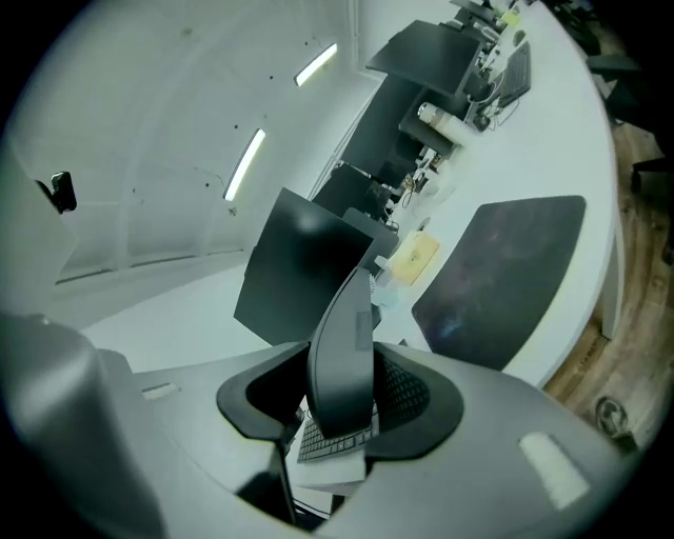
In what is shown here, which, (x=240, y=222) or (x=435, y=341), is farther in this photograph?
(x=240, y=222)

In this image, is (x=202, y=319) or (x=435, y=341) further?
(x=202, y=319)

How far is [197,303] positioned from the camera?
1766 mm

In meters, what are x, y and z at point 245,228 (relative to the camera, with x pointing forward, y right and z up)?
(3.591, -2.295, 0.931)

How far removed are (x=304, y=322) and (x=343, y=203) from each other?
653 millimetres

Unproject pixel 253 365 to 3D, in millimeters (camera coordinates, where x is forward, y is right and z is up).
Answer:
(64, -40, -48)

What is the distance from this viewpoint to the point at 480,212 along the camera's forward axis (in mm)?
230

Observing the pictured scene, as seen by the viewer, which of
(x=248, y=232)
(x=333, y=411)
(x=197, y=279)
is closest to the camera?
(x=333, y=411)

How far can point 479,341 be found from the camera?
0.133m

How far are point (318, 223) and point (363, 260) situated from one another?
161 mm

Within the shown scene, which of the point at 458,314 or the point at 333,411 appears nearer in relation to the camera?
the point at 333,411

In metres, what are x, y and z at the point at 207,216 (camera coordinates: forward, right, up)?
(2.492, -2.505, 0.963)

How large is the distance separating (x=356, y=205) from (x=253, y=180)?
3.169 meters

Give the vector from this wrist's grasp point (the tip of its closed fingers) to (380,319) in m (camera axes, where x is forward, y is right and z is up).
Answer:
(0.301, 0.122, -0.090)

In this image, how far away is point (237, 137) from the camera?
6.596 feet

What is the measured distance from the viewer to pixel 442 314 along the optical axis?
0.214m

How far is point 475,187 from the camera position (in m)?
0.272

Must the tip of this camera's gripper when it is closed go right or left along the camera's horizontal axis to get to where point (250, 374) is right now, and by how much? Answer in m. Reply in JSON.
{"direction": "left", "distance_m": 0.032}

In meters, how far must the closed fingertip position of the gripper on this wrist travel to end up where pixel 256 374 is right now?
0.057

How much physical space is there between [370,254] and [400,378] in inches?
14.48

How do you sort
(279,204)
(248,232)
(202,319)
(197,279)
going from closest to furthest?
(279,204) → (202,319) → (197,279) → (248,232)

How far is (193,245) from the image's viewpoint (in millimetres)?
2516

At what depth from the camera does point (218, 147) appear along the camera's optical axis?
6.111 feet

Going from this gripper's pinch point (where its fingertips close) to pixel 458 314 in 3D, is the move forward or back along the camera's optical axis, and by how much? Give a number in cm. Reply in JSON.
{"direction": "forward", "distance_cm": 7.8}

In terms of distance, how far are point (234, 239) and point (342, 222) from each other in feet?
13.075

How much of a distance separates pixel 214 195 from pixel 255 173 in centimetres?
97.4

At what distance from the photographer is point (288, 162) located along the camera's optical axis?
303.4cm
